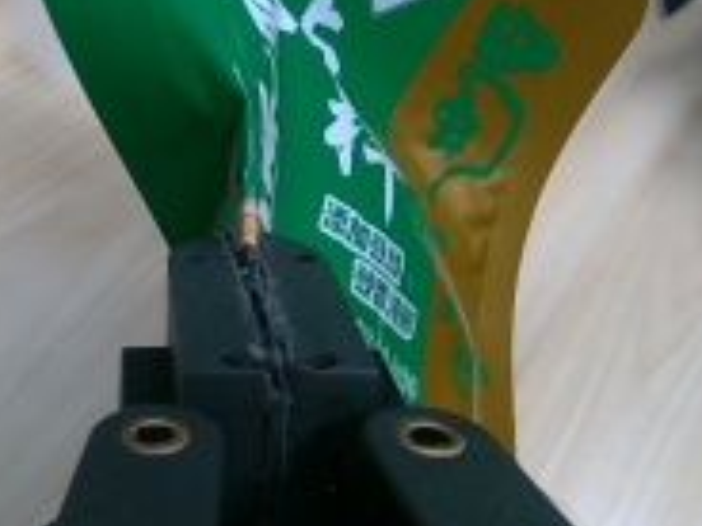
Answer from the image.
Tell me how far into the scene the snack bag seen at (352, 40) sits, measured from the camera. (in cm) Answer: 17.0
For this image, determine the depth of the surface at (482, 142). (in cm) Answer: 18.7
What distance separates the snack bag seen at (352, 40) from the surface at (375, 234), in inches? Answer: 1.6
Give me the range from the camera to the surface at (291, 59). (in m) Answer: 0.160
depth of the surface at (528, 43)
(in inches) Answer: 7.1
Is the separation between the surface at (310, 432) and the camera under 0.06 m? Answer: no
